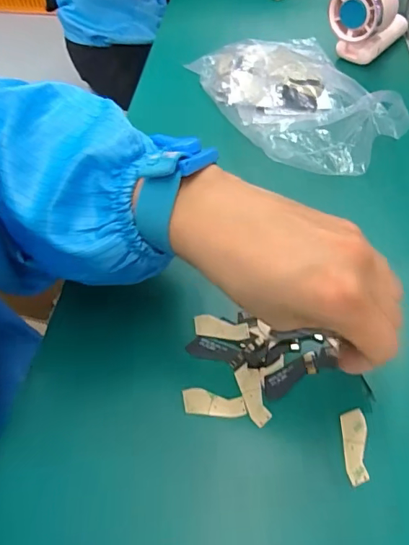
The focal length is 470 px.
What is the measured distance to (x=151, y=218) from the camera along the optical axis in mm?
237

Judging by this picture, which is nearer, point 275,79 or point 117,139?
point 117,139

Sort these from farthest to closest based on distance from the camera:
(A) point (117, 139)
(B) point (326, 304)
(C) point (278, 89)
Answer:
(C) point (278, 89) → (A) point (117, 139) → (B) point (326, 304)

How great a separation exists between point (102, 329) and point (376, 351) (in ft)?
0.612

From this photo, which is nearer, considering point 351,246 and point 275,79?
point 351,246

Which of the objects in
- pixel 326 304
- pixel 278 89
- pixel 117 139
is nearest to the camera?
pixel 326 304

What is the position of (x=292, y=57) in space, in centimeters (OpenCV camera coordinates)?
(8.8, -21.7, 43.9)

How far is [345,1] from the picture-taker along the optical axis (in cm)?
42.7

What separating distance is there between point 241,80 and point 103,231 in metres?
0.265

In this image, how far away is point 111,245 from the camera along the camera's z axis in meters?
0.242

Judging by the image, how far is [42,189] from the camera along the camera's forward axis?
24.8 centimetres

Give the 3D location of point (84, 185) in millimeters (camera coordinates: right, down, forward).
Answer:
(-59, -46, 243)

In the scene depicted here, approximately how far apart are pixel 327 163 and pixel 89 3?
557 mm

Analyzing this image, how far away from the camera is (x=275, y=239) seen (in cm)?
21.2

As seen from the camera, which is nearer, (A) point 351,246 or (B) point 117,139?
(A) point 351,246

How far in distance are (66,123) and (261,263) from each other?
0.447 feet

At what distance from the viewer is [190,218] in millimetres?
224

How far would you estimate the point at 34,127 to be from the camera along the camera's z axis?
25.3 cm

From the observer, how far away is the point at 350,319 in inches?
8.22

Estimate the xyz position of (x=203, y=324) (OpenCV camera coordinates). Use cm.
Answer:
(0.2, 3.1, 32.0)

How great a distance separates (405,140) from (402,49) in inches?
6.85

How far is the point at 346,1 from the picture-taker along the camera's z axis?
1.400ft

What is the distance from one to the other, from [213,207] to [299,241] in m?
0.045
